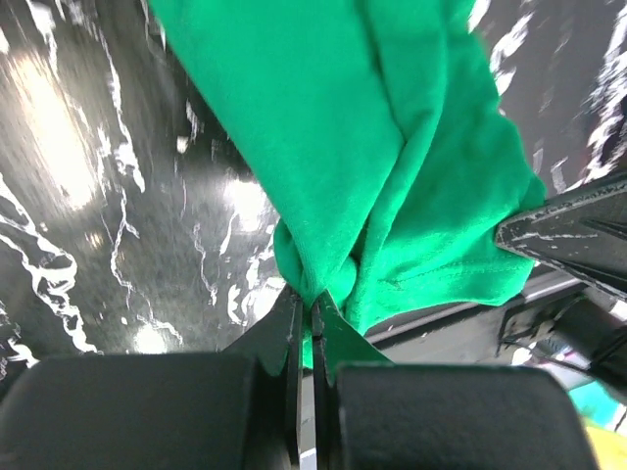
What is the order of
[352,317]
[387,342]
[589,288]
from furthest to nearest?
[589,288]
[387,342]
[352,317]

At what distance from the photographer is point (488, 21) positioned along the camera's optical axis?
0.843ft

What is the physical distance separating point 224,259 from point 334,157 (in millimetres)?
137

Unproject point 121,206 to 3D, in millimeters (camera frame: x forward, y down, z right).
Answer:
(230, -20, -117)

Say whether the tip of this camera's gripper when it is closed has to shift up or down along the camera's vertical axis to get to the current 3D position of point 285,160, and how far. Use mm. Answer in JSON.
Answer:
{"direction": "up", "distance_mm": 53}

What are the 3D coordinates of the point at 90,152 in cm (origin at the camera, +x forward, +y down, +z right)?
(20.9, -4.8, -12.4)

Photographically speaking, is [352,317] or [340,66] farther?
[340,66]

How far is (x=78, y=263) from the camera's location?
23.7cm

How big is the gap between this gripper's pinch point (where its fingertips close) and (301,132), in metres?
0.07

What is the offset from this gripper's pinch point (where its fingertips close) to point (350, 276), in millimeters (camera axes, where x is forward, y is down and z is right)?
(3, -4, 16)

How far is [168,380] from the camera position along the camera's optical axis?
0.03 m

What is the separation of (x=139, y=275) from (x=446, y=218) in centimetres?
19.8

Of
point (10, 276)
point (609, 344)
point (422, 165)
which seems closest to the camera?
point (422, 165)

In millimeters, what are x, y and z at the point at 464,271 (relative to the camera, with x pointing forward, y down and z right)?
(182, 16, 72)

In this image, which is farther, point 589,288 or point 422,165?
point 589,288

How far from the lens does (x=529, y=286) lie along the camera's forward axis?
1.439 ft

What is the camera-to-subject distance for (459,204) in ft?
0.57

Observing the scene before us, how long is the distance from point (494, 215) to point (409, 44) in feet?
0.31

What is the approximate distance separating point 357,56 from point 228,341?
232mm

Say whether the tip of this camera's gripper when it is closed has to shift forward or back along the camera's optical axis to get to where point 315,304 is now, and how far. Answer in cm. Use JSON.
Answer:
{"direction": "back", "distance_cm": 3.1}

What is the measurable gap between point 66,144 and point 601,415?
0.92m

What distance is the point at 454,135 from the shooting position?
18.7 cm

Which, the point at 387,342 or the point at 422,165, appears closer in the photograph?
the point at 422,165

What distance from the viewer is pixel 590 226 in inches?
6.01

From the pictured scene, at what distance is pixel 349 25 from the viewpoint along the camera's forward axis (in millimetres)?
192

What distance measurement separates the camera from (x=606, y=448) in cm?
62.2
